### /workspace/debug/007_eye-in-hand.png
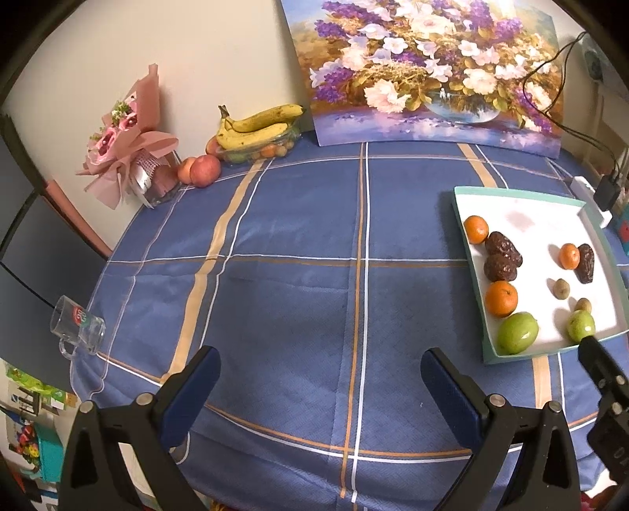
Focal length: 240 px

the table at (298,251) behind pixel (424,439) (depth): 147mm
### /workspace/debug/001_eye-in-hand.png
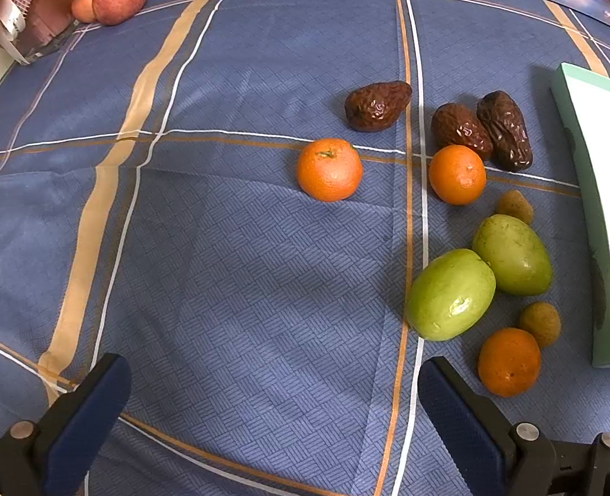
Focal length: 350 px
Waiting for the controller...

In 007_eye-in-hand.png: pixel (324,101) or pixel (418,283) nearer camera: pixel (418,283)
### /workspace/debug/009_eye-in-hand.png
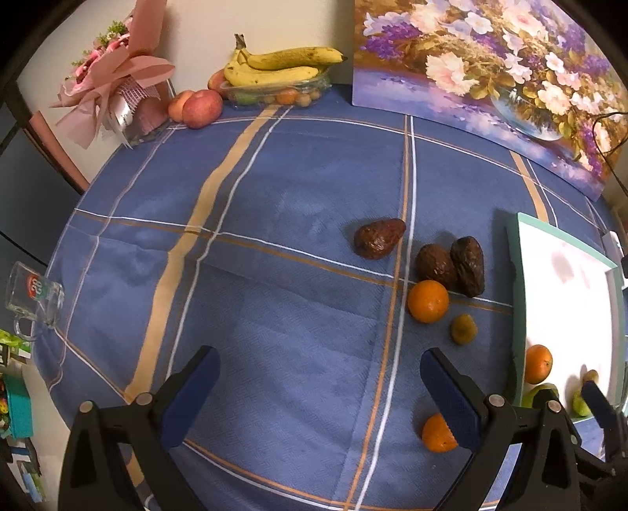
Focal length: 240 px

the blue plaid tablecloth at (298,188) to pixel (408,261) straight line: 140mm
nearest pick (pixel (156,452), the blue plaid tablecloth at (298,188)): pixel (156,452)
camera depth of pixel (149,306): 212mm
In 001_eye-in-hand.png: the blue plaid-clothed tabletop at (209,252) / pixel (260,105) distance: 119mm
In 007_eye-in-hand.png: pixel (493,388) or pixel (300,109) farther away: pixel (300,109)
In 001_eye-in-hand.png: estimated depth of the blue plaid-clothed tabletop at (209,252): 207mm
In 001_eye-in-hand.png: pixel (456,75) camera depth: 234mm
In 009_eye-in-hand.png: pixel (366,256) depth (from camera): 207mm
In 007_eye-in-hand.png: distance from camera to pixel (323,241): 314mm
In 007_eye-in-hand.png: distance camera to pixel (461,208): 287mm
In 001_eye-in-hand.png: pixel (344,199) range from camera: 210mm
